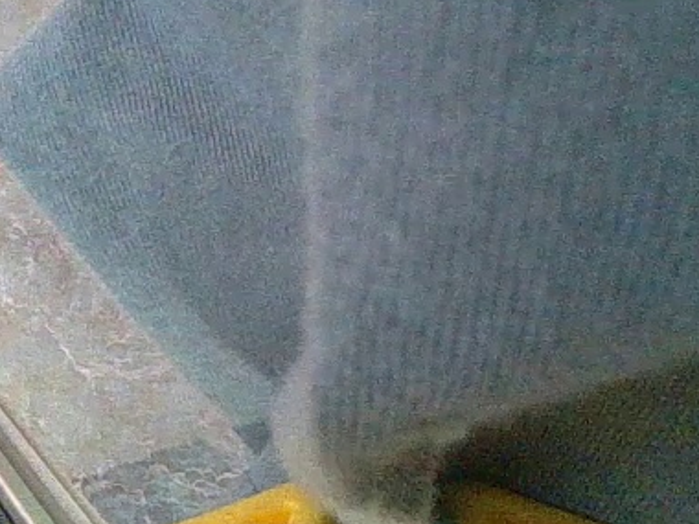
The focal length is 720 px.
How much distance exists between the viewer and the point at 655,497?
0.250 feet

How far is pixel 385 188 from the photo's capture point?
0.062 meters

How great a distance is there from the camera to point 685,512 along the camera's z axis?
7.4cm

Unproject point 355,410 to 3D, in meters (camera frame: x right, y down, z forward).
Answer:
(0.001, 0.014, 0.066)

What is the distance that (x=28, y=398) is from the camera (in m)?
0.370

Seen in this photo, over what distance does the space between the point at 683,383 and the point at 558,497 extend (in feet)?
0.072

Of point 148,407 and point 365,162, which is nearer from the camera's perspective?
point 365,162

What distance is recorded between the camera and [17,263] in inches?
15.27

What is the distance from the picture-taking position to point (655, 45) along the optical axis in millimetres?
55

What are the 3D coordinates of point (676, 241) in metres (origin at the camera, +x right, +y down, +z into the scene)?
(0.027, -0.002, 0.057)

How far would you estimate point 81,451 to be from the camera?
0.327 m

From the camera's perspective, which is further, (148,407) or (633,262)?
(148,407)

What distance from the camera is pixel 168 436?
0.913 feet

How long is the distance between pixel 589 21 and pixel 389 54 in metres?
0.017

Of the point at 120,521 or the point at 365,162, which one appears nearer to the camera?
the point at 365,162

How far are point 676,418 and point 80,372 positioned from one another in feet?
0.998

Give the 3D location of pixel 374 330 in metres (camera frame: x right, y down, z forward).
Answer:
(0.002, 0.006, 0.064)

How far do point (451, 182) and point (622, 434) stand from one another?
0.122ft

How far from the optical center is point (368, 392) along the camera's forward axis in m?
0.065

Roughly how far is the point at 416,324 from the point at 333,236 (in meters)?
0.011
